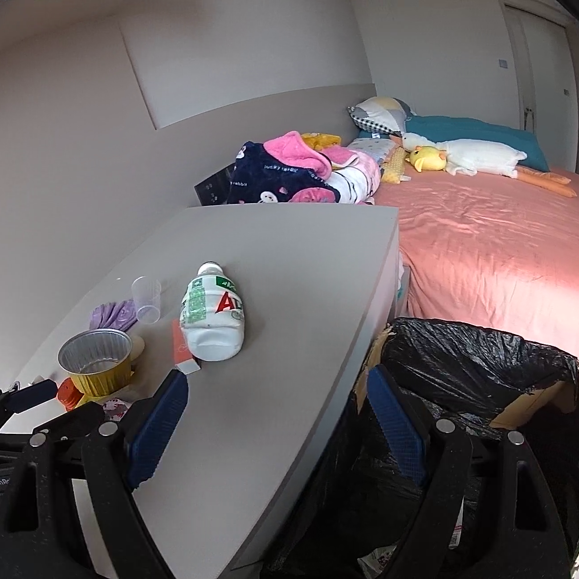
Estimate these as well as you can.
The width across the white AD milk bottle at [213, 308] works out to 0.063 m.
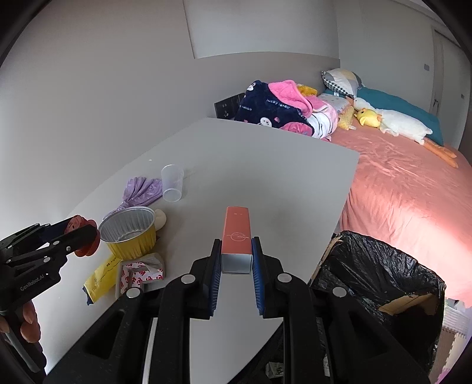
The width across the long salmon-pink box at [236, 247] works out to 0.019 m.
